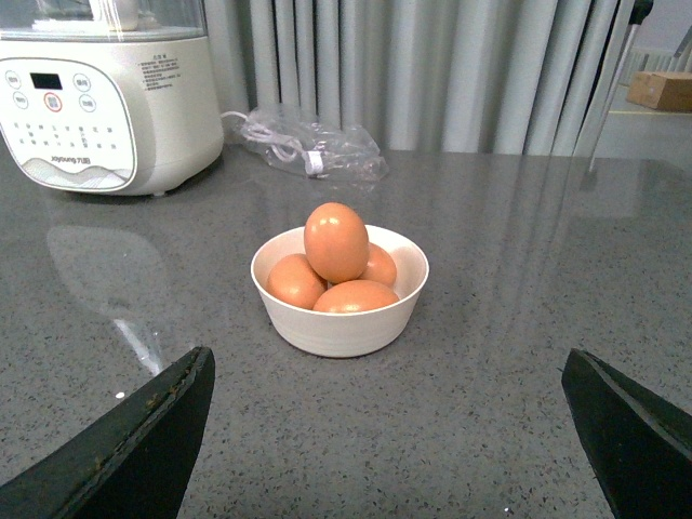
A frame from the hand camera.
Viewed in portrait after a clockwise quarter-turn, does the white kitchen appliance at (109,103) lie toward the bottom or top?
Top
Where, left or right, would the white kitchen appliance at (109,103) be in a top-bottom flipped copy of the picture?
Left
